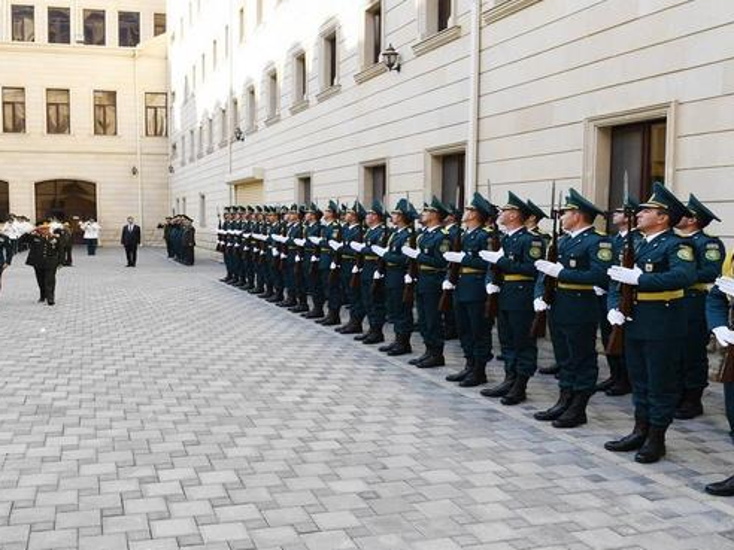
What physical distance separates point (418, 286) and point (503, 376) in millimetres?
1478

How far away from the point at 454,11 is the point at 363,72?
3.66 m

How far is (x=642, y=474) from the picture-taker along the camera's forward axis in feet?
18.4

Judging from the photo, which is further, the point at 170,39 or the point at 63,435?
the point at 170,39

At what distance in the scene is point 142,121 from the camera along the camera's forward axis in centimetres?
4103

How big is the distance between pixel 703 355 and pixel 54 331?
8.77 metres

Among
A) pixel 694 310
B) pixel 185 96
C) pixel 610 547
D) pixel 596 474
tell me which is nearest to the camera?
pixel 610 547

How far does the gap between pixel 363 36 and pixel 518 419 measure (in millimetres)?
11185

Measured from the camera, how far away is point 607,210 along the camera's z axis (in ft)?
33.4

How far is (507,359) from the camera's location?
7.86 m

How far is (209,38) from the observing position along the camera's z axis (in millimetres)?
31937

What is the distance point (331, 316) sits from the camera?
13036mm

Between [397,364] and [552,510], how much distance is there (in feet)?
16.0

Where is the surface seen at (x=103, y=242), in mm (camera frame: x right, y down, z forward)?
(-13259, -1653, 40750)

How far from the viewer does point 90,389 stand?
7958 millimetres

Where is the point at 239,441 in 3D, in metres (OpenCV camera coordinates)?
(-0.97, 1.27, 6.18)

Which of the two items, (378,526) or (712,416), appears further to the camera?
(712,416)

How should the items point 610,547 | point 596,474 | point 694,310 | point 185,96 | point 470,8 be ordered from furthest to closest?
point 185,96
point 470,8
point 694,310
point 596,474
point 610,547

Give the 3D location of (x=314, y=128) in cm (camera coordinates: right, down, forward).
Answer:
(-126, -347, 1944)

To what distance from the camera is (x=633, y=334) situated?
6064 millimetres

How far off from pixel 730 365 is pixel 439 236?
4.64m

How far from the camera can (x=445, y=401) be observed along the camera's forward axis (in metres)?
7.73

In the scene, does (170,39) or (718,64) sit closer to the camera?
(718,64)
